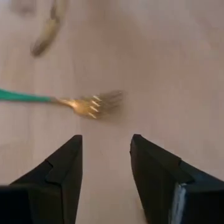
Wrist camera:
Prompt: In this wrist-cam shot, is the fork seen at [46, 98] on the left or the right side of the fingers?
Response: Left, judging by the image.

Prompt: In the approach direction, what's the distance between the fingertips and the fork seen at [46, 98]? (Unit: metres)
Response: Still 0.105 metres.

